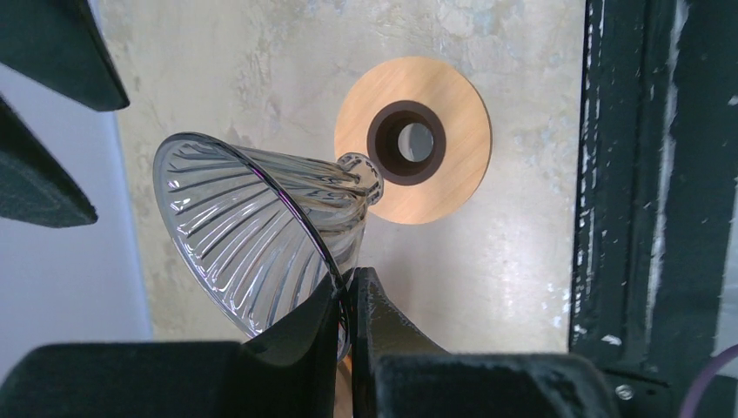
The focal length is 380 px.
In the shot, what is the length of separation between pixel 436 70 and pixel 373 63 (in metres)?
0.187

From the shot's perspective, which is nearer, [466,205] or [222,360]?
[222,360]

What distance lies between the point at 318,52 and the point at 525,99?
243 mm

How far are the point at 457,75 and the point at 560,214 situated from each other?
0.650ft

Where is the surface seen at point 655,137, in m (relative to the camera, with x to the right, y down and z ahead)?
(0.241, -0.065, 0.317)

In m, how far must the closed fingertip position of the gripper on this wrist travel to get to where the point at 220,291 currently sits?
0.079

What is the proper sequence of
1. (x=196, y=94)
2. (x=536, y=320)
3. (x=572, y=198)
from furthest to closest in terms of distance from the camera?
(x=196, y=94), (x=536, y=320), (x=572, y=198)

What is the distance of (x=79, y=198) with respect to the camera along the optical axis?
0.104 metres

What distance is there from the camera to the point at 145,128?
1.997ft

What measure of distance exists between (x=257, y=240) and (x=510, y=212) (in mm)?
283

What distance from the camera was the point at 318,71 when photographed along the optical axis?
45.1 centimetres

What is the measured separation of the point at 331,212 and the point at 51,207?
0.275ft

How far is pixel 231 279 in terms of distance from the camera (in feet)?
0.612

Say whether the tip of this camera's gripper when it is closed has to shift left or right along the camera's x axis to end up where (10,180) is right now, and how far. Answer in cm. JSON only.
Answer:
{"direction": "left", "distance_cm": 8.2}

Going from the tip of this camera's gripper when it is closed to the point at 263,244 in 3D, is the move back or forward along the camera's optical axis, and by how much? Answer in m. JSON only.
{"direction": "forward", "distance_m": 0.038}

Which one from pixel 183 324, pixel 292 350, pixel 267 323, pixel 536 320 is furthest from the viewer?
pixel 183 324

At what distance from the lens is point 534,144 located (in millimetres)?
364

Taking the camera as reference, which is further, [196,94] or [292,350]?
[196,94]

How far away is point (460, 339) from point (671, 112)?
302 mm

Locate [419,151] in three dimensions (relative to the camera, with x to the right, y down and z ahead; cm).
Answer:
(3.6, -4.9, 30.1)

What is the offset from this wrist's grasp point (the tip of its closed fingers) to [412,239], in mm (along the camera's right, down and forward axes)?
(52, 6, 292)

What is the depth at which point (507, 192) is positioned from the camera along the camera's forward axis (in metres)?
0.384

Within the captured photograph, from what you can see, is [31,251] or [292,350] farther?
[31,251]

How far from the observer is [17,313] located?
560 millimetres

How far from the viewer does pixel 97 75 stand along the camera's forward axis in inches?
5.33

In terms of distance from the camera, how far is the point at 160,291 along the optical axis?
0.674 m

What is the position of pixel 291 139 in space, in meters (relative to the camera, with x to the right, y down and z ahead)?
(-0.109, -0.095, 0.487)
